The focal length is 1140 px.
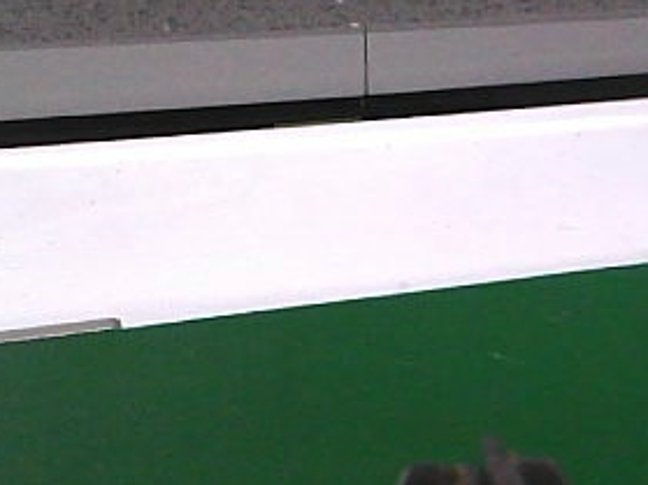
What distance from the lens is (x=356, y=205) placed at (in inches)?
20.76

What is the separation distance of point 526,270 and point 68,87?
23.1 centimetres

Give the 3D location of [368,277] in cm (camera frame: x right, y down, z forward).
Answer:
(1.9, 1.5, 49.4)

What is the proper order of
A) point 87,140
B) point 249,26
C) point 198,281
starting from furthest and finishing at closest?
point 87,140 → point 249,26 → point 198,281

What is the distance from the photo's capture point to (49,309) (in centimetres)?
48.7

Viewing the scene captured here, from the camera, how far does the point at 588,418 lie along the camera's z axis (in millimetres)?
349

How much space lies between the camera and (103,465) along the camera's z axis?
34.7 cm

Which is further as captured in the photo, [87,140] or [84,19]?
[87,140]

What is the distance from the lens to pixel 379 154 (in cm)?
55.5

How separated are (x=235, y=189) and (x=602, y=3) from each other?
0.194m

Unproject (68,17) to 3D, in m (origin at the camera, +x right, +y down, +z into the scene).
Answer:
(-0.110, -0.098, 0.520)

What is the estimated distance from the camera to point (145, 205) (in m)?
0.532

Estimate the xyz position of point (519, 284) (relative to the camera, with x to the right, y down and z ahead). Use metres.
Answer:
(0.068, 0.015, 0.392)

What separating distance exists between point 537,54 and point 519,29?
0.020 metres

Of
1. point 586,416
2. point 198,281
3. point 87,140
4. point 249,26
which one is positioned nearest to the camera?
point 586,416

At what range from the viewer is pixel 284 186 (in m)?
0.539

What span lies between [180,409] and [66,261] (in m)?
0.166

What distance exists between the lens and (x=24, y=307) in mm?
489

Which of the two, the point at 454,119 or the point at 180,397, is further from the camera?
the point at 454,119

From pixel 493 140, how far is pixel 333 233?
0.334 ft

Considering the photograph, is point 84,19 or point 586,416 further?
point 84,19

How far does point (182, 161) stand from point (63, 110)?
62 millimetres

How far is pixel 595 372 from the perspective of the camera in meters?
0.362
